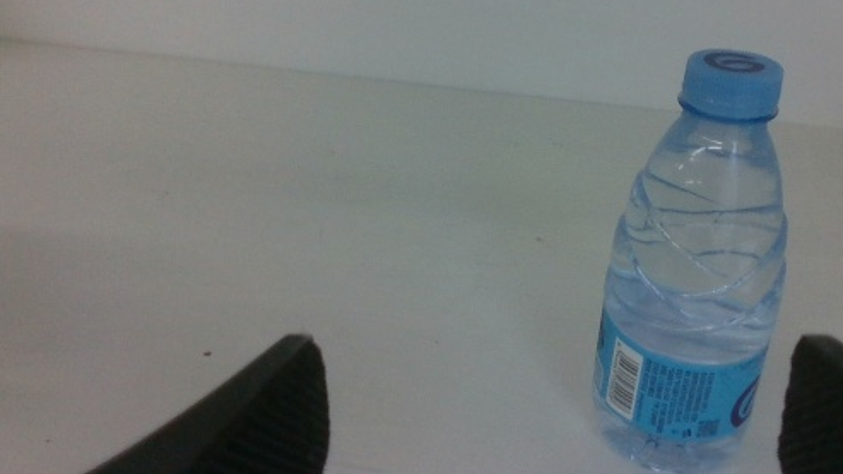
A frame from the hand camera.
Question: Along the gripper's pointing direction, would the blue label located at x=684, y=401 lie beyond a 210 millimetres advance?
Answer: no

Question: In order to align with the bottle located at x=696, y=271, should the arm translate left or right?
Answer: right

Question: In the hand cam, gripper up or down to aim squarely at the blue label located at x=684, y=401?
Answer: down

Question: If the gripper moves 200 millimetres in the direction it points, is it still short of the bottle located at x=696, y=271, or not?
Answer: no

Question: left/right distance from the fingertips to the blue label located at x=684, y=401
Answer: right: 54 millimetres

